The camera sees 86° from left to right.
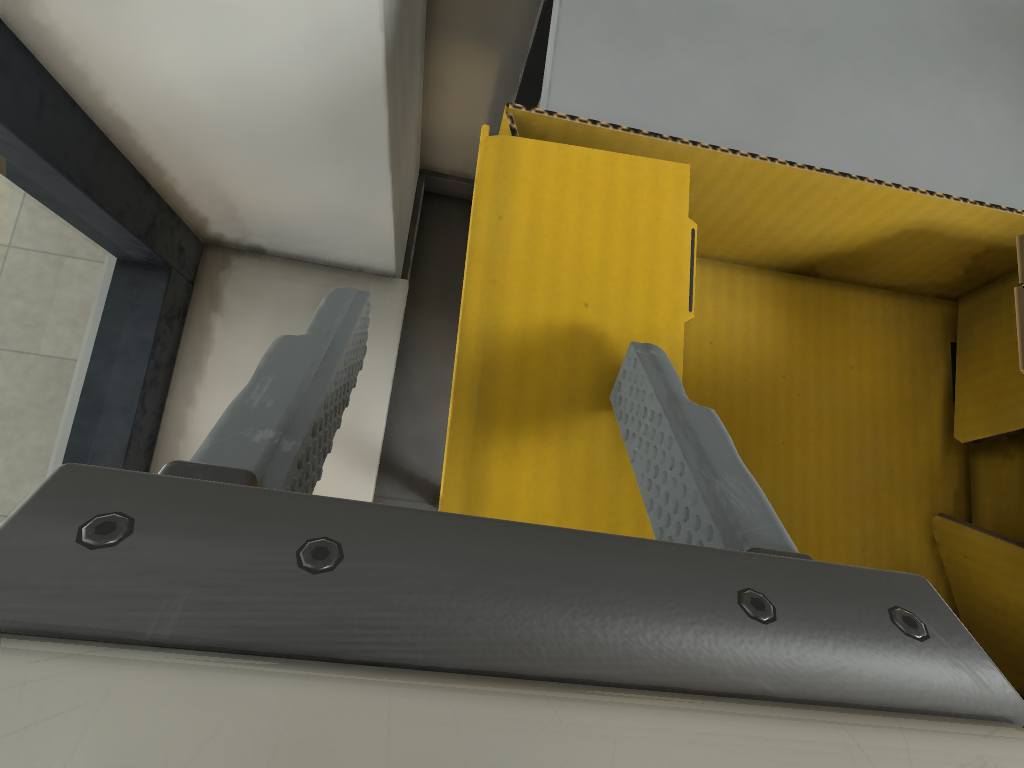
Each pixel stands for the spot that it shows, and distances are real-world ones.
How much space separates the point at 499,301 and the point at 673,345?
5.5cm

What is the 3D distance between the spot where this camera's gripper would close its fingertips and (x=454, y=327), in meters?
0.892

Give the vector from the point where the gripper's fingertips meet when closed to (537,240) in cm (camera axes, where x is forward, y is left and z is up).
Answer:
(1.8, -1.2, 3.5)

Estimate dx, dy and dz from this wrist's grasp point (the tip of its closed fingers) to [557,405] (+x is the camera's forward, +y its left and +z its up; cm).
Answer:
(1.0, -1.7, -1.7)

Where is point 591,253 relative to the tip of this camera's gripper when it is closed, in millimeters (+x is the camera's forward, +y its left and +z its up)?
(18, -29, 31)

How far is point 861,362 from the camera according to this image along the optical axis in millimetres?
266

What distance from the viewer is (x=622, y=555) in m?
0.067

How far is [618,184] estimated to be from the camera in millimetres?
175

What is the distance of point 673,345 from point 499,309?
0.179 ft

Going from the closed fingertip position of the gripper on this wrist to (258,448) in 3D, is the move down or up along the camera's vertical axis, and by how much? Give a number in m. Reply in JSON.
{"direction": "down", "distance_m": 0.020}

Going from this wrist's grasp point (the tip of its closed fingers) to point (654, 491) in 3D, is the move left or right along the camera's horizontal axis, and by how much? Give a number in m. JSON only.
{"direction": "right", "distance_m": 0.035}

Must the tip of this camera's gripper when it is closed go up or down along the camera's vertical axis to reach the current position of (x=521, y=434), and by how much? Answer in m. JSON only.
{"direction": "down", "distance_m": 0.025}

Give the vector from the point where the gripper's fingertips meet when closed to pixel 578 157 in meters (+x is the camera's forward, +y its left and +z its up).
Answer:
(0.023, -0.025, 0.063)

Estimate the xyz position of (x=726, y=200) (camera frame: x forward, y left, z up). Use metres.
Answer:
(0.219, -0.086, 0.074)

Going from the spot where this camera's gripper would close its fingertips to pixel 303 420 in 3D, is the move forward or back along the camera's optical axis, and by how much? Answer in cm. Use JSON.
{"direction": "back", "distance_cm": 5.8}

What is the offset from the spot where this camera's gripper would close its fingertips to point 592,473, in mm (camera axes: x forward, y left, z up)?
(7, -27, -36)

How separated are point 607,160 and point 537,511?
0.113m

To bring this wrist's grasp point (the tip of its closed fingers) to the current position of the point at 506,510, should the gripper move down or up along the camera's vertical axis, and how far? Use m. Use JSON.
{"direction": "down", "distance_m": 0.046}

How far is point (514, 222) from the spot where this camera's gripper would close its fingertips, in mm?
45

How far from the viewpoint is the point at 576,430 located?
0.528ft
